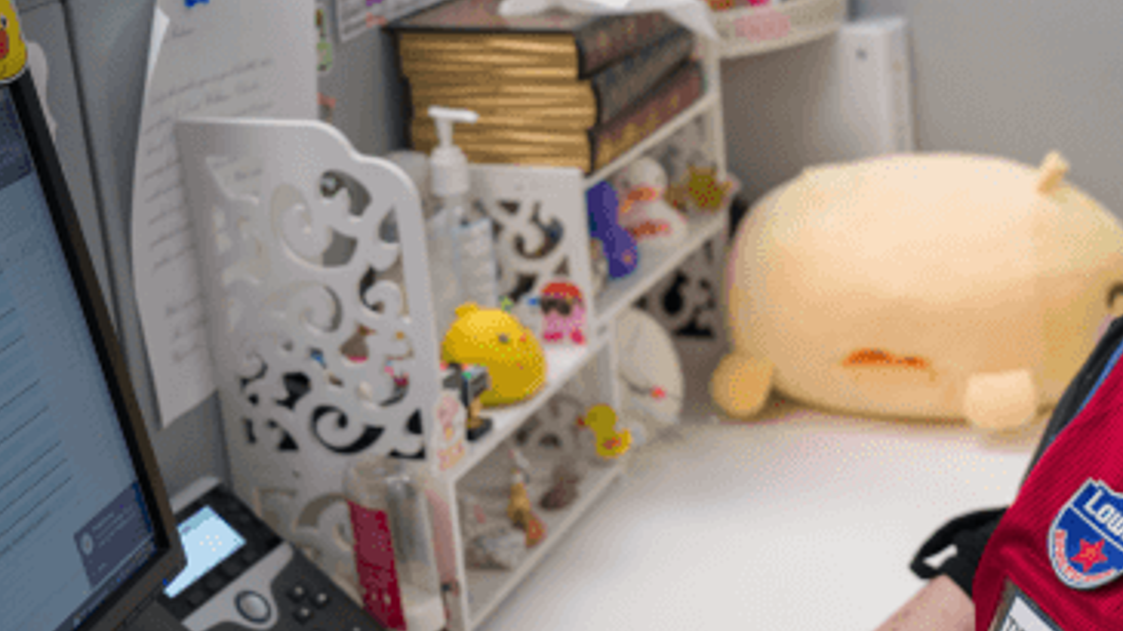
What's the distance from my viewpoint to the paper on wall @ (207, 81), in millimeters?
1594 mm
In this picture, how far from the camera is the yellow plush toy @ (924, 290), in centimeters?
200.7 cm
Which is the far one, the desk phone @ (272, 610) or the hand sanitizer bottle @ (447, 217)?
The hand sanitizer bottle
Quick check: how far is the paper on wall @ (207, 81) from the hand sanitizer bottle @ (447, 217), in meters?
0.219 m
